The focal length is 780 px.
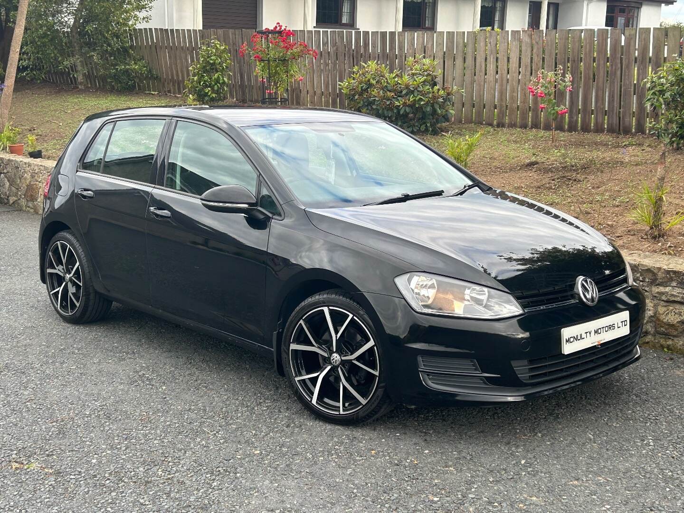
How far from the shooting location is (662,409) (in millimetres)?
4266

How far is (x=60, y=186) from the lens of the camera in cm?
587

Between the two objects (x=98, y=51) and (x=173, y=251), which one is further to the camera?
(x=98, y=51)

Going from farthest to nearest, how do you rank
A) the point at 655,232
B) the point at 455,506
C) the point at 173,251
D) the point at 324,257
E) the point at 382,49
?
the point at 382,49 > the point at 655,232 > the point at 173,251 > the point at 324,257 > the point at 455,506

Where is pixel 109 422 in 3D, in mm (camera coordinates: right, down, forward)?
(-1234, 878, 4137)

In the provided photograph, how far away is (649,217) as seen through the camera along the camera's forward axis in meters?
6.27

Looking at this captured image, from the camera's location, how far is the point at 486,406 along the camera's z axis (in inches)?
143

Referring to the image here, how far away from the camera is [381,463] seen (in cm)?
363

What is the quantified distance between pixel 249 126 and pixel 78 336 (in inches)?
83.4

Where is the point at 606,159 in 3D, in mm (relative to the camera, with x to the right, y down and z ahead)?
(3274, -1195, 9641)

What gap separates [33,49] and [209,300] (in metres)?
18.5

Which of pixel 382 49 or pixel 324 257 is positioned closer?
pixel 324 257

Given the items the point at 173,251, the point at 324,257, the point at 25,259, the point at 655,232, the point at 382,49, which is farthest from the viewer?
the point at 382,49

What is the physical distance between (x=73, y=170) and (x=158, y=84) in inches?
587

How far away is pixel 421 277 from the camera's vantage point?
147 inches

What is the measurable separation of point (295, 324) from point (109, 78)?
1811 centimetres

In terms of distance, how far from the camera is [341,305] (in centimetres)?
390

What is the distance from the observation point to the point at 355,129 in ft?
17.1

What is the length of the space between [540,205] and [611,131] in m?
7.71

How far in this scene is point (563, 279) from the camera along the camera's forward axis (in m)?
3.86

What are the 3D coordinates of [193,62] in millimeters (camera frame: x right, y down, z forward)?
(-3599, -4689, 18844)

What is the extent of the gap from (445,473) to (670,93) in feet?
24.7

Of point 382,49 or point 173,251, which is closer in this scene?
point 173,251
